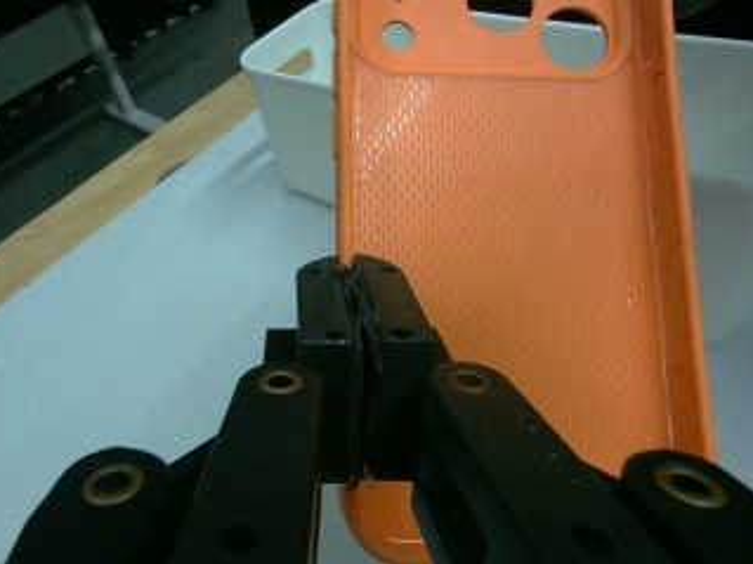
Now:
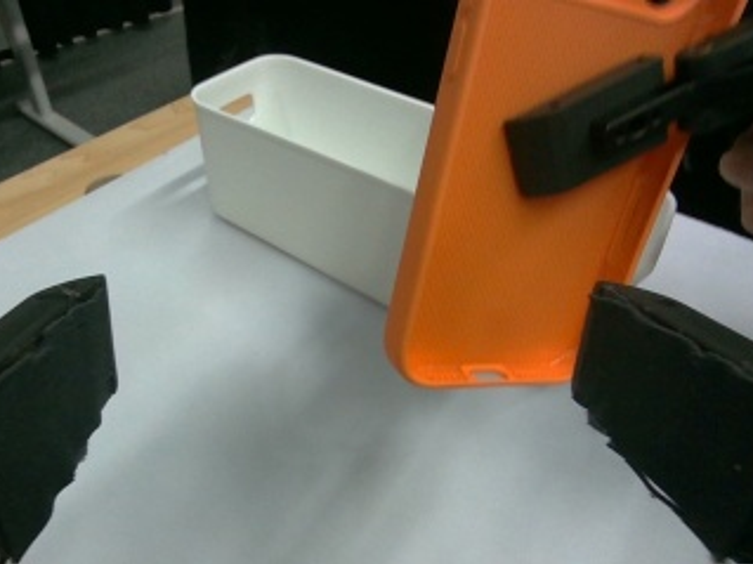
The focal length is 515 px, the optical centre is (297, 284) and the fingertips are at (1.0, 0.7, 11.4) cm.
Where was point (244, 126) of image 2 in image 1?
[303, 84]
